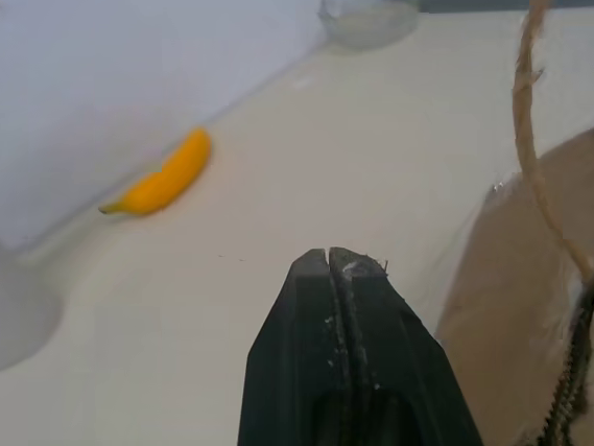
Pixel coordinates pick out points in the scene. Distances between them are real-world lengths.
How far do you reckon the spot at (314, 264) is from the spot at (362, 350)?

2.5 cm

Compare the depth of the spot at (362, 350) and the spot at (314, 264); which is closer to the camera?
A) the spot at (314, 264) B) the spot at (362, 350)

B) the spot at (362, 350)

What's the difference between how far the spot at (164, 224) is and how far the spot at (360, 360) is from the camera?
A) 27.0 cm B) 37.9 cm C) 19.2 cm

B) 37.9 cm

